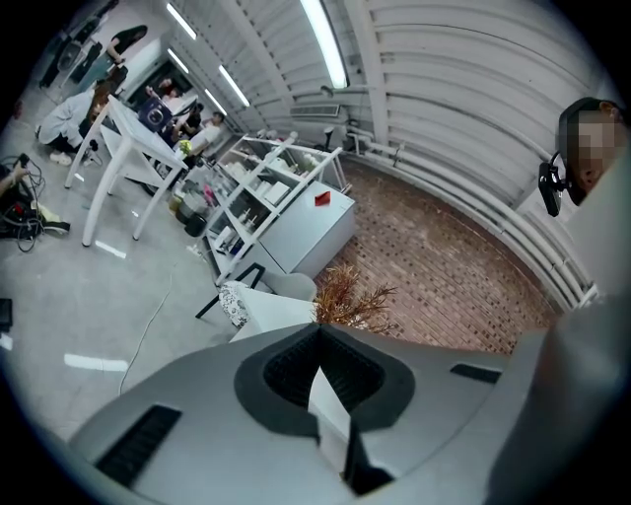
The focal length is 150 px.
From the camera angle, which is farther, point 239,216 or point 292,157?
point 292,157

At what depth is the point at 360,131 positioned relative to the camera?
187.7cm

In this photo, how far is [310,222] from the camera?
53.38 inches

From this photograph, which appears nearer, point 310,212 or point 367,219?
point 310,212

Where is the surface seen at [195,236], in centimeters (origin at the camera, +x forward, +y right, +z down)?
(178.1, -176.1, -18.7)

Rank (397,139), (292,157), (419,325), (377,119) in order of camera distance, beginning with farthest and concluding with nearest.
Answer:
(292,157), (397,139), (377,119), (419,325)

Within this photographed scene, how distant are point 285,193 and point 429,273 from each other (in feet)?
6.03

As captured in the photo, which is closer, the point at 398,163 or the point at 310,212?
the point at 310,212

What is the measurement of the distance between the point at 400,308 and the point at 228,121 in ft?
25.34

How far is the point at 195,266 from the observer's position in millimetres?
1371

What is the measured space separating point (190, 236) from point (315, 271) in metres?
1.82

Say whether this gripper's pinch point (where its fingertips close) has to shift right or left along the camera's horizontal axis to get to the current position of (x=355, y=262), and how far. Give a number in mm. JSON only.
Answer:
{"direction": "right", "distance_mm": 427}

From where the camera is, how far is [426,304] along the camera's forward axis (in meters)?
1.31

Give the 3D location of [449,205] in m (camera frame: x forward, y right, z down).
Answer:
(1.551, 1.708, -0.573)

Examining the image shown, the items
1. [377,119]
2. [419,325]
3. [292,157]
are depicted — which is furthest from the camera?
[292,157]

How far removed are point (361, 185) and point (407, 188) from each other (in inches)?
26.39

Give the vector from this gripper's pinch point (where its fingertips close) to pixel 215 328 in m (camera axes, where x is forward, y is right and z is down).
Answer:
(0.871, -0.842, 0.591)

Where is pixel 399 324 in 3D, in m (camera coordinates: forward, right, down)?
(1.340, 0.838, 0.786)

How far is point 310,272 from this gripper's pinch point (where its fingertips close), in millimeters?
1483

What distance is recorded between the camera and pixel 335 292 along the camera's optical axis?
1.164 feet

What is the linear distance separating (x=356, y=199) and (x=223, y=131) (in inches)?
249.18

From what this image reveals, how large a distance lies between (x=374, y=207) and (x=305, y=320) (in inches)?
69.68

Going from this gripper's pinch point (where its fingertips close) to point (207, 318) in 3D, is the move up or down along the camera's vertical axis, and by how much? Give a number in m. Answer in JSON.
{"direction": "down", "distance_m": 0.516}

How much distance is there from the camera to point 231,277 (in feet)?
4.80

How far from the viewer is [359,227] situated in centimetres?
187.5

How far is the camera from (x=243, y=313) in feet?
2.46

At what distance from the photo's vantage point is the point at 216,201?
83.28 inches
